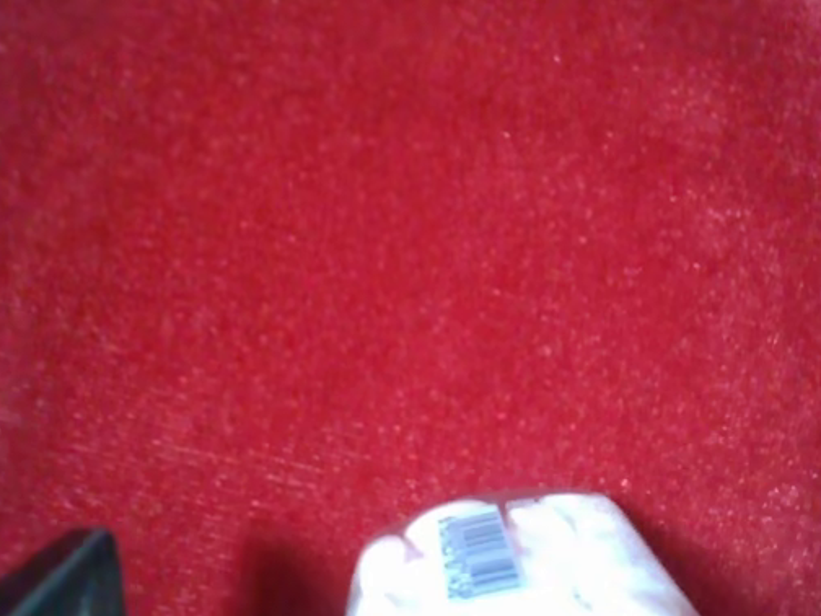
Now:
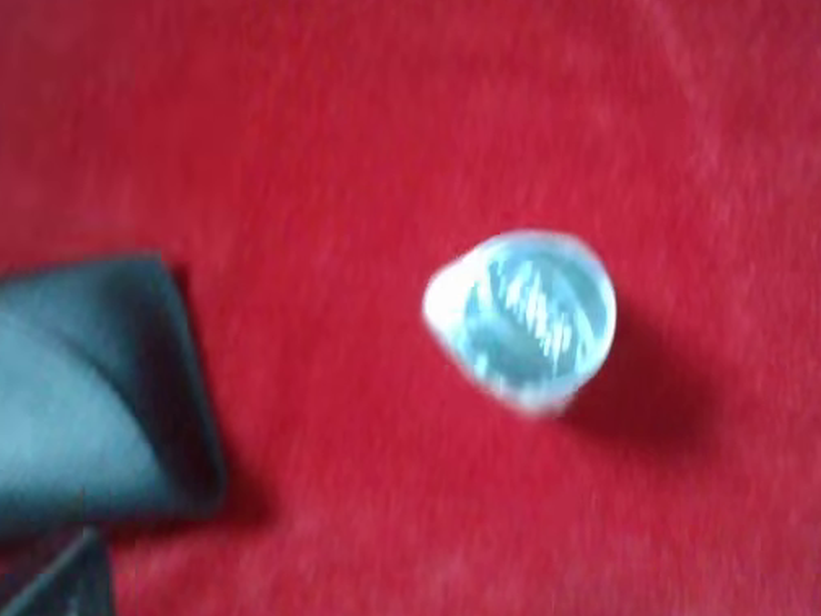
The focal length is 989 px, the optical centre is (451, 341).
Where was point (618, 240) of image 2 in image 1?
[716, 448]
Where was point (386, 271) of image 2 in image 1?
[294, 471]
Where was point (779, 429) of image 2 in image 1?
out of view
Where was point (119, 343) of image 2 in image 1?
out of view
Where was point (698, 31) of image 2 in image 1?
out of view
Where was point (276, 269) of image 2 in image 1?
[89, 454]
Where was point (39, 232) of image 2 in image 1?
out of view
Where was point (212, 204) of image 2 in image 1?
out of view
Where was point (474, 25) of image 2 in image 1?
[494, 28]
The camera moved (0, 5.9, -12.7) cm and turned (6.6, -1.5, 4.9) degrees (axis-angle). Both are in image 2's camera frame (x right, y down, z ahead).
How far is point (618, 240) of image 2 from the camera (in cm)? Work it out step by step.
In image 1: (716, 448)
Lens distortion: small
Corrected for the turn = (716, 448) rotated by (-6.6, 1.5, -4.9) degrees = (762, 541)
Disparity in y = 541 - 240 = 301 px
Pixels from centre = 541 - 341 = 200 px
Depth = (focal length * move down - pixels from centre * move ahead) / disparity = (989 * 5.9 - 200 * (-12.7)) / 301 = (5835.1 - (-2540)) / 301 = 8375.1 / 301 = 27.8 cm
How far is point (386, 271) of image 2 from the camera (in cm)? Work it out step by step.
In image 1: (294, 471)
Lens distortion: small
Corrected for the turn = (294, 471) rotated by (-6.6, 1.5, -4.9) degrees = (334, 601)
Disparity in y = 601 - 271 = 330 px
Pixels from centre = 601 - 341 = 260 px
Depth = (focal length * move down - pixels from centre * move ahead) / disparity = (989 * 5.9 - 260 * (-12.7)) / 330 = (5835.1 - (-3302)) / 330 = 9137.1 / 330 = 27.7 cm
